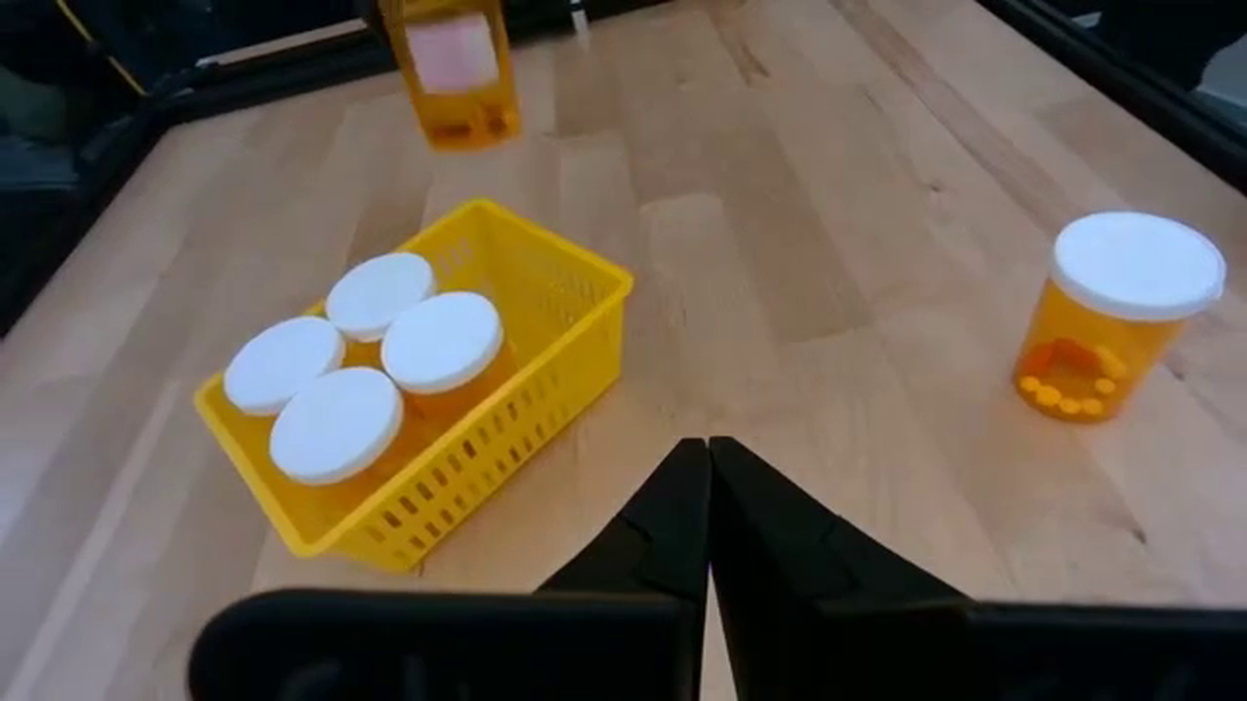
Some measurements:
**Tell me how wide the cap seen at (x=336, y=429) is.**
4.2 centimetres

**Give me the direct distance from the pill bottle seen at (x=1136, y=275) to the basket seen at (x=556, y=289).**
21.3 centimetres

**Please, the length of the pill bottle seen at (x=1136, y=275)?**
7.4 centimetres

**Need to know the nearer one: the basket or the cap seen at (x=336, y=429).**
The cap

